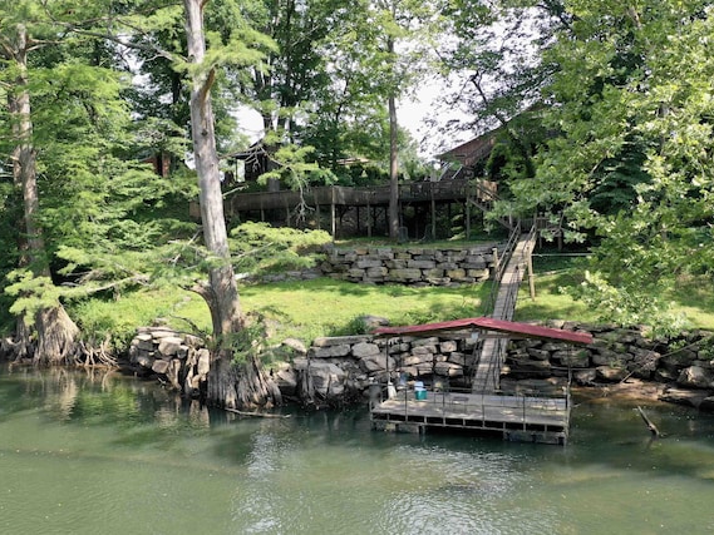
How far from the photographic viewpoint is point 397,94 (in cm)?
2764

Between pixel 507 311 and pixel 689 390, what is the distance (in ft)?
18.0

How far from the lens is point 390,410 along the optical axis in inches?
597

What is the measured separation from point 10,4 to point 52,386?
443 inches

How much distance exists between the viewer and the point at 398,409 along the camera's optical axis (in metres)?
15.2

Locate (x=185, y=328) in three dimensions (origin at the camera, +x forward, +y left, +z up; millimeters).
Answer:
(20651, 5673, -2029)

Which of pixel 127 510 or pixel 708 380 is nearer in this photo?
pixel 127 510

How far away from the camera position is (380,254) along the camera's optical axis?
85.9 ft

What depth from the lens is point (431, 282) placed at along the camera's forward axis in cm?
2545

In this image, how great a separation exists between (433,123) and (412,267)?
888cm

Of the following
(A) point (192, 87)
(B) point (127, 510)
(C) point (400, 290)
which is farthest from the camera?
(C) point (400, 290)

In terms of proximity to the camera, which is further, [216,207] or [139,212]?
[139,212]

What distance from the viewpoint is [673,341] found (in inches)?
726

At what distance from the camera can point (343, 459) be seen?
13255 millimetres

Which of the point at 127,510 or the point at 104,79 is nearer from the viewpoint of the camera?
the point at 127,510

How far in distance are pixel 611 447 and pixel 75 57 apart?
31.1 metres

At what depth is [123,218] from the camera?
1135 inches

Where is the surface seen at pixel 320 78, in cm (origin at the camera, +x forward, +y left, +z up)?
(3424, 198, 1030)

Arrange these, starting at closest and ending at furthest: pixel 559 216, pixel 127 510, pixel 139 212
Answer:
pixel 127 510 < pixel 559 216 < pixel 139 212

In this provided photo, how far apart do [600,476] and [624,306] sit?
14.4 feet

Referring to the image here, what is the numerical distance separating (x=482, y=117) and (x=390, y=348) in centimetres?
1396

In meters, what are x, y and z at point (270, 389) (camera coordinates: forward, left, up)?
(17.10, 2.36, -3.31)

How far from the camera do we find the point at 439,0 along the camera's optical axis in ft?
93.6
